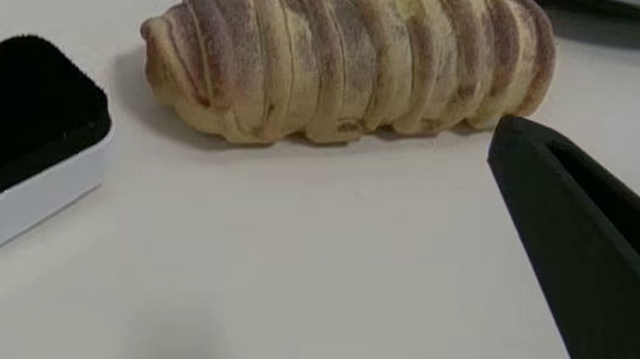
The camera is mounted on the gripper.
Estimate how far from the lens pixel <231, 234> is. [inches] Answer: 9 inches
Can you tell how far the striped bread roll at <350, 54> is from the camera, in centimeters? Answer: 26 centimeters
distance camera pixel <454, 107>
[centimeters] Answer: 28 centimeters
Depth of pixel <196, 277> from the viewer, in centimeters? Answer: 23 centimeters
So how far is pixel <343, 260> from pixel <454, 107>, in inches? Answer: 3 inches
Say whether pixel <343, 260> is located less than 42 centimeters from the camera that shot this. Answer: yes
